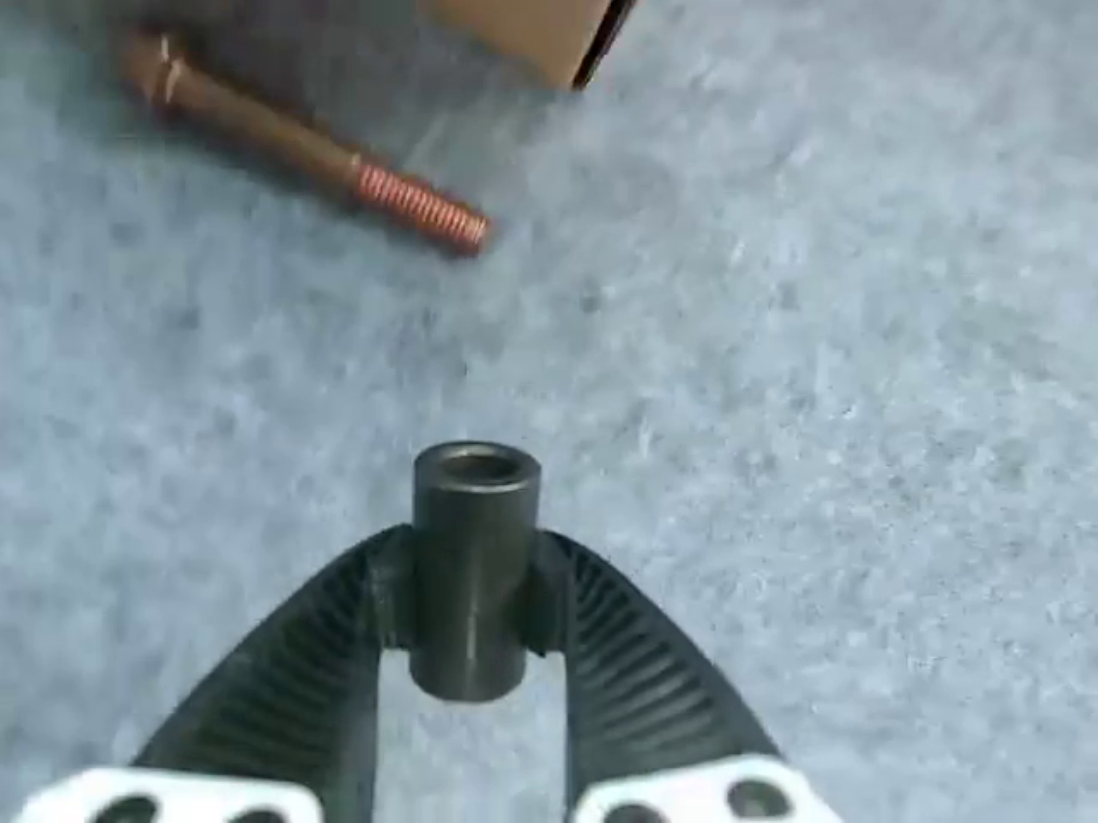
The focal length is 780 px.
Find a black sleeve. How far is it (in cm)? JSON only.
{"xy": [472, 556], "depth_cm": 11.0}
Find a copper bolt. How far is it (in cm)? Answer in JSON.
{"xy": [299, 156], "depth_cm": 14.9}
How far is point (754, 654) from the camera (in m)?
0.172
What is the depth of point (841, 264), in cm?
17.4
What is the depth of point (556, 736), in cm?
16.5
